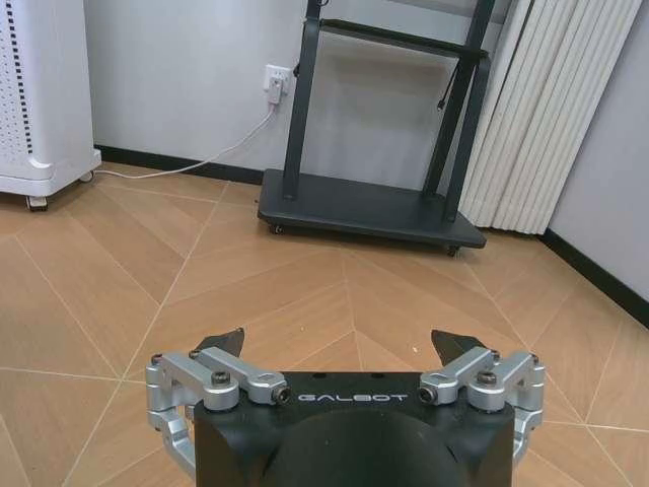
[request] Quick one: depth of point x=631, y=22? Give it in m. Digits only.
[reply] 1.208
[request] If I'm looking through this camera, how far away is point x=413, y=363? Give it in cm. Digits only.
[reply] 77.7
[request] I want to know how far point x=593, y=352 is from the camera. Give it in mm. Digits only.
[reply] 919
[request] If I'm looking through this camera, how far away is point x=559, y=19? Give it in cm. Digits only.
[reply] 119.7
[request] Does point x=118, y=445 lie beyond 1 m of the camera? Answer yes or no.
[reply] No.
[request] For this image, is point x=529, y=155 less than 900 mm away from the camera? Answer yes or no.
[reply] No.
